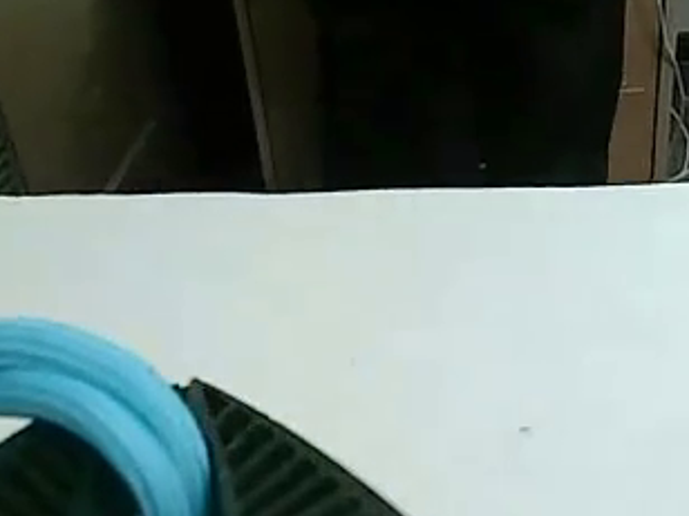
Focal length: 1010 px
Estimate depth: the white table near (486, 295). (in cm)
51.3
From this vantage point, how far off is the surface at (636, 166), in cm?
143.6
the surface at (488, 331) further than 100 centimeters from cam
no
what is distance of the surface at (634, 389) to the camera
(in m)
0.447
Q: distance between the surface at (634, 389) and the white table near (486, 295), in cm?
9.2
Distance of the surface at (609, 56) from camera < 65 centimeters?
no
